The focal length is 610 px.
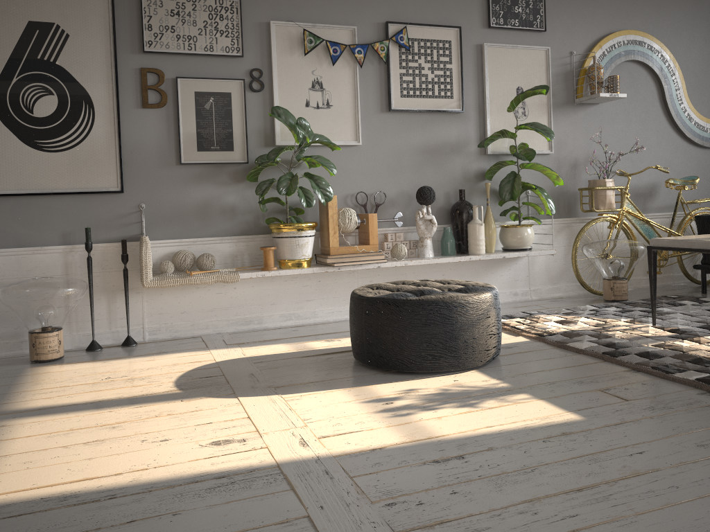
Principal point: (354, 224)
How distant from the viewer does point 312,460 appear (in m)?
1.81

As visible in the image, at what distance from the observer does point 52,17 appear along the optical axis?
3.46 m

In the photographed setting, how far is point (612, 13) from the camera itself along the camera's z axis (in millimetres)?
4861

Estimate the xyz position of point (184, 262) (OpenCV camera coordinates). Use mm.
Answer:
(-1001, 228, 3609)

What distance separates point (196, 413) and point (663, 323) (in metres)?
2.61

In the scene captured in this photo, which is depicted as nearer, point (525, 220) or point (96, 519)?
point (96, 519)

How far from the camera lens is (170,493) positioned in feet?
5.38

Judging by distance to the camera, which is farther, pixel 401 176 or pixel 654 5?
pixel 654 5

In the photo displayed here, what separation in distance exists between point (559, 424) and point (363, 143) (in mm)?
2513

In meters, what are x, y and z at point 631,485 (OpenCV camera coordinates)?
(0.71, 0.67, 1.58)

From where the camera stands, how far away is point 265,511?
1.52 meters

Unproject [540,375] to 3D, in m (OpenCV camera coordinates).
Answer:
(0.78, 0.64, 2.59)

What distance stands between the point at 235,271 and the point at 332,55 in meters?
1.54

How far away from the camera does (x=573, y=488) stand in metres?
1.58

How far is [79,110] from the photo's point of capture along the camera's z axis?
11.5ft

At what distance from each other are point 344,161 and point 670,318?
2.21 m

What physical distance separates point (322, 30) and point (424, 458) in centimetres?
299

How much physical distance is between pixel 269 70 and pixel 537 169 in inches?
77.7

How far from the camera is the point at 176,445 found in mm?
1980

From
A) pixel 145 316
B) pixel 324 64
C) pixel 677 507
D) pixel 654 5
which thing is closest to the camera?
pixel 677 507

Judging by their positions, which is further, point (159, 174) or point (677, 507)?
point (159, 174)

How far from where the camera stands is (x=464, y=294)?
272 centimetres

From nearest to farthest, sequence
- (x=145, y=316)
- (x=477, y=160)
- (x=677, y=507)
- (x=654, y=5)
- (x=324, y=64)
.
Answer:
(x=677, y=507) → (x=145, y=316) → (x=324, y=64) → (x=477, y=160) → (x=654, y=5)
